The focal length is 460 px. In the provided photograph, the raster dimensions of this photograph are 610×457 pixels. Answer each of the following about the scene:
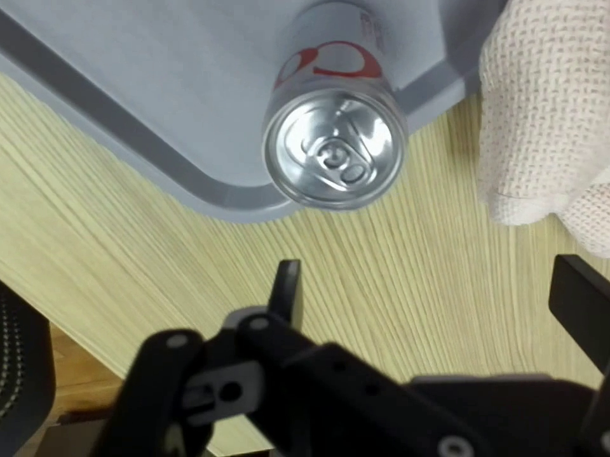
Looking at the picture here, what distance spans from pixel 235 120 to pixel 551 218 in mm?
233

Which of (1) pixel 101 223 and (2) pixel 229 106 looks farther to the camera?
(1) pixel 101 223

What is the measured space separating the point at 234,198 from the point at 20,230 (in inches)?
6.60

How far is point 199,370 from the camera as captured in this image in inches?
4.05

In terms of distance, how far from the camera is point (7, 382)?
2.158 feet

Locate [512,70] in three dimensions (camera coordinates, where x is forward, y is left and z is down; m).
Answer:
(0.199, -0.092, -0.070)

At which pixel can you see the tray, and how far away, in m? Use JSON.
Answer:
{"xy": [182, 75], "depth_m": 0.266}

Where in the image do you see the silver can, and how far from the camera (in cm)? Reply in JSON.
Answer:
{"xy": [336, 152], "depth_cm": 17.1}

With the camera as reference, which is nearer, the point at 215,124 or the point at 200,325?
the point at 215,124

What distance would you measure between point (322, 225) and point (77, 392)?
208.8 centimetres

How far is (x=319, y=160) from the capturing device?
17.4cm

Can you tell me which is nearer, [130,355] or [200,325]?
[200,325]

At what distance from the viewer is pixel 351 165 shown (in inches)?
6.88

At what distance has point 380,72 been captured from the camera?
0.578 feet

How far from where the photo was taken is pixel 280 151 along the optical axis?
17.2 centimetres

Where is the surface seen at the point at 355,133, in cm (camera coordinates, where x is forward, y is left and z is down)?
(16.7, -1.8, -3.4)

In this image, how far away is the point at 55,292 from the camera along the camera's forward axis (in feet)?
1.326

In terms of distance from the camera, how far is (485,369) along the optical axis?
0.463 metres

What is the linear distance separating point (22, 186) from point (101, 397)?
202.7cm
